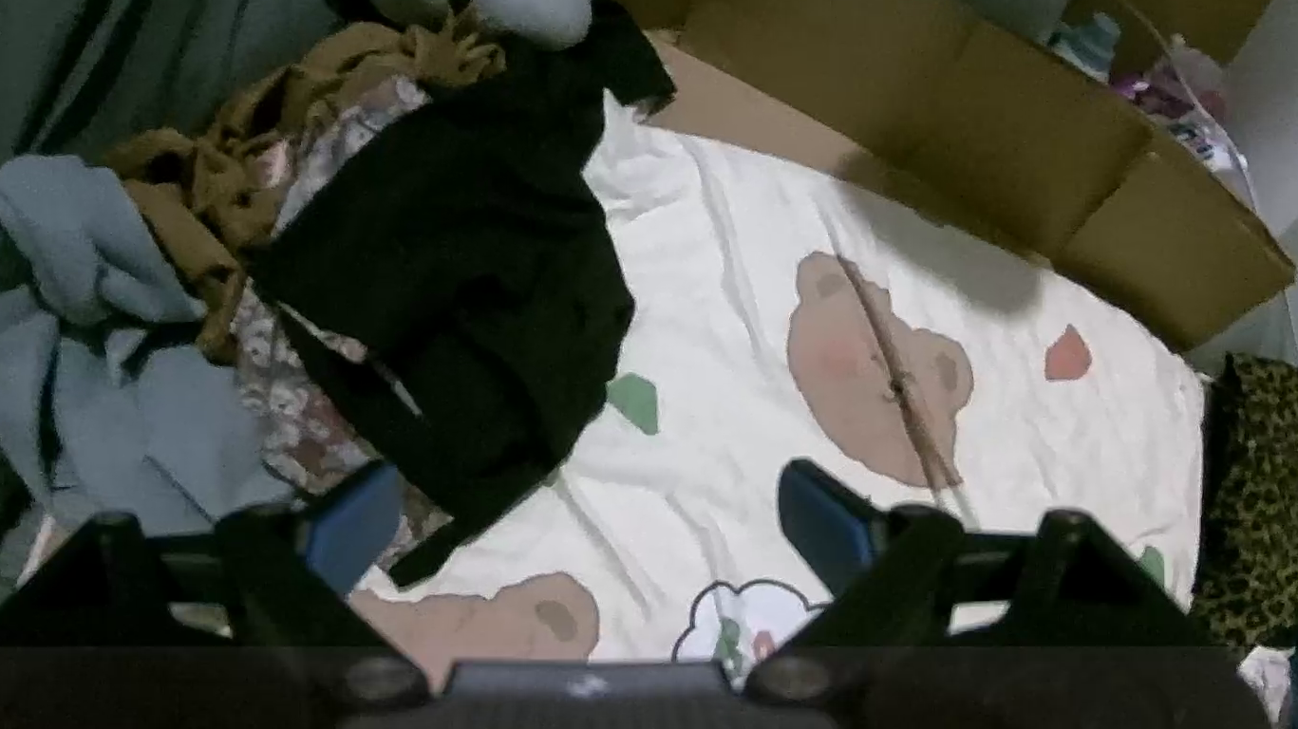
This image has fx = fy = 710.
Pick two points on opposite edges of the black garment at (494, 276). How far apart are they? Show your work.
Actual span ≈ 26.5 cm
Edge pixels: (378, 136), (601, 406)
Span in the image = √((601 − 378)² + (406 − 136)²) = 350 px
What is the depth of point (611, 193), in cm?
63.2
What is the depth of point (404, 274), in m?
0.445
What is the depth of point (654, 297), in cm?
59.8
